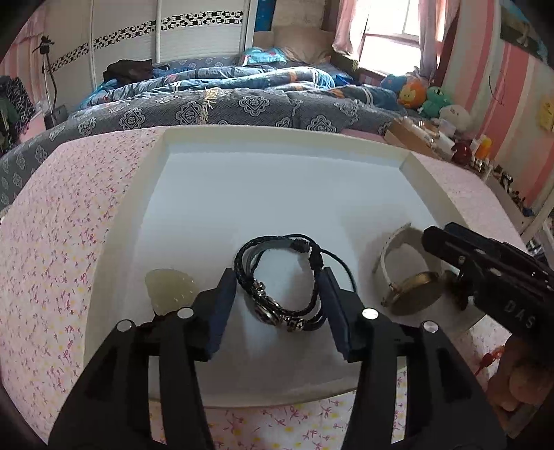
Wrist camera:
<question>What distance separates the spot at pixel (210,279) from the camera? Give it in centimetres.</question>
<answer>Roughly 13.5 centimetres.</answer>
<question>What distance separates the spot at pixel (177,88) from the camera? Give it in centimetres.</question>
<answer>Roughly 95.4 centimetres.</answer>
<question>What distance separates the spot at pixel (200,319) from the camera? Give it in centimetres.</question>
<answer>Roughly 7.4 centimetres.</answer>
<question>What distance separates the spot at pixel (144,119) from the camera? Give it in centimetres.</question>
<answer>Roughly 45.2 centimetres.</answer>
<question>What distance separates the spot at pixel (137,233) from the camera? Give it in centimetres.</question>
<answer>Roughly 14.6 centimetres.</answer>
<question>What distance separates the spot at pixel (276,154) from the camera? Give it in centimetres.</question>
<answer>Roughly 24.4 centimetres.</answer>
